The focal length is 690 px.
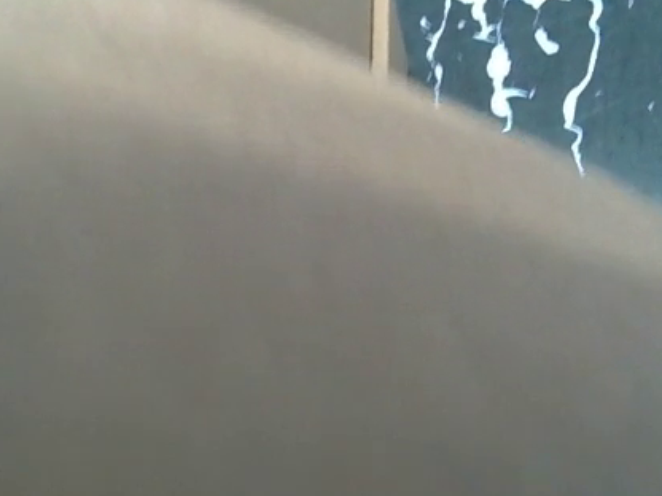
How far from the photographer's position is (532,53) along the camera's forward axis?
0.869ft

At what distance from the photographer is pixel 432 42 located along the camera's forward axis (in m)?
0.275

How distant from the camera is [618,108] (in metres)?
0.254

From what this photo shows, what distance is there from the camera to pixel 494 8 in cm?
27.2

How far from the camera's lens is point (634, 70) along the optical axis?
0.255 meters

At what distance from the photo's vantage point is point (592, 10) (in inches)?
10.36

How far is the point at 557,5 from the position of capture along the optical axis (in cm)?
26.6

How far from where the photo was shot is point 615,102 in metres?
0.254
